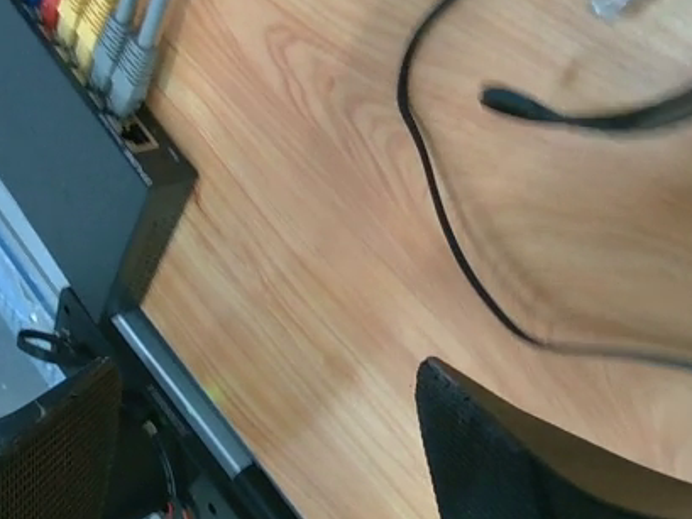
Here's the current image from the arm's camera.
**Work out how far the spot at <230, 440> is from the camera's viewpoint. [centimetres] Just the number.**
31.0

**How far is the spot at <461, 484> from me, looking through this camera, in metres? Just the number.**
0.115

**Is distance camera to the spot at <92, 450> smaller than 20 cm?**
Yep.

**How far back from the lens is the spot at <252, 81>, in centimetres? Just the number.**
22.9

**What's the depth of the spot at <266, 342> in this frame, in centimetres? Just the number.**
26.8

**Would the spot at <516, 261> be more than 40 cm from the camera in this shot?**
Nope.

